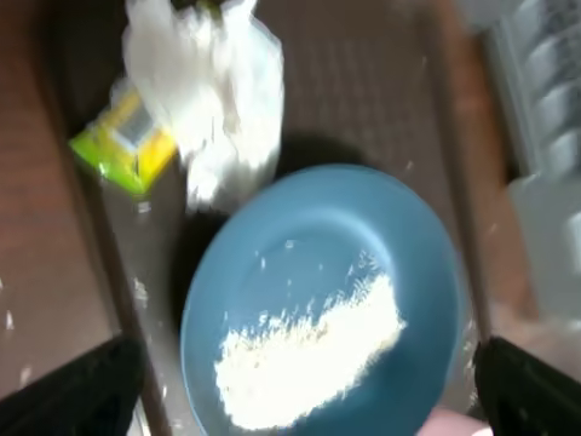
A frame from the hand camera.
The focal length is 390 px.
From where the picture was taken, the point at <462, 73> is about 36 centimeters away.
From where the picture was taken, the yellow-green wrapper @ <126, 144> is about 22 centimeters away.
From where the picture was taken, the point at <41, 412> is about 7 centimeters away.
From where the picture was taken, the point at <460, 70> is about 36 centimeters away.
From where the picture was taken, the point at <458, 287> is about 29 centimeters away.
